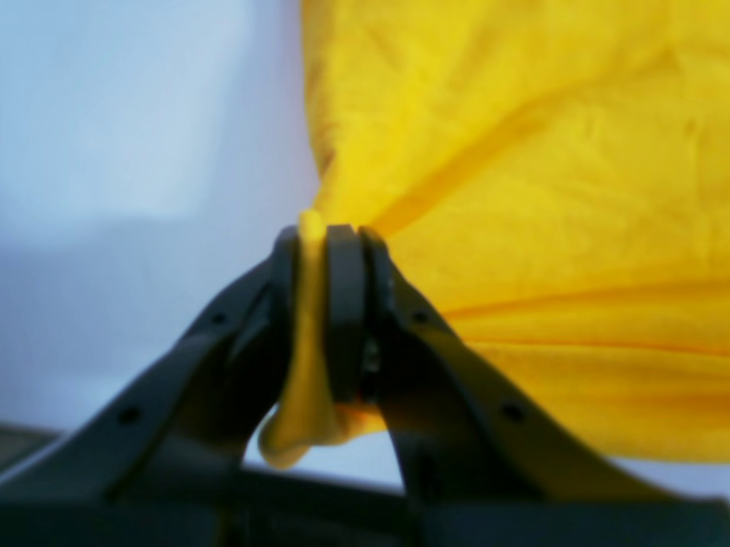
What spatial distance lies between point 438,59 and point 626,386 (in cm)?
15.0

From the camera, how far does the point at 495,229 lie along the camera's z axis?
167 millimetres

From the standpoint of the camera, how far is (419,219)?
17.3 centimetres

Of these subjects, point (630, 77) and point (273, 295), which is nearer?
point (273, 295)

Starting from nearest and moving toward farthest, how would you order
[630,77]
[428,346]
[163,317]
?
[428,346] → [630,77] → [163,317]

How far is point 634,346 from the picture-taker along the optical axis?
170 mm

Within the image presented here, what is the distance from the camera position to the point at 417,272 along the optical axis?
170 millimetres

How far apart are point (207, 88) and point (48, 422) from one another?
0.25 meters

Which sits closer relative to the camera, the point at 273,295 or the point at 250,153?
the point at 273,295

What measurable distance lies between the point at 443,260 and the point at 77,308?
22.8cm

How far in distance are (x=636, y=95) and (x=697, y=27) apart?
0.03 metres

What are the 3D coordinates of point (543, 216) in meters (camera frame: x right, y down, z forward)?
(0.068, -0.022, 0.167)

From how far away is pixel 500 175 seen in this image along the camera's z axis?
16.8cm

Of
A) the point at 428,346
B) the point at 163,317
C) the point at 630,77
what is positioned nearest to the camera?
the point at 428,346

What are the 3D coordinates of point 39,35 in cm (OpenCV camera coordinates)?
(-19.4, -14.3, 22.8)

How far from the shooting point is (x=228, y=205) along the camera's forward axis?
21.0cm

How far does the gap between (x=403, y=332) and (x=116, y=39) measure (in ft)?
0.79

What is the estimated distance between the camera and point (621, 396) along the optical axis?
6.90 inches

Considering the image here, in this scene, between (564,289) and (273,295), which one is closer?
(273,295)

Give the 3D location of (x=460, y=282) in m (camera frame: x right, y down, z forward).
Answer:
(0.037, 0.004, 0.169)

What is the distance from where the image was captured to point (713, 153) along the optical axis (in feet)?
0.53

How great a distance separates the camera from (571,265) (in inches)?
6.61

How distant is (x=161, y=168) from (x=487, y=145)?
0.17m
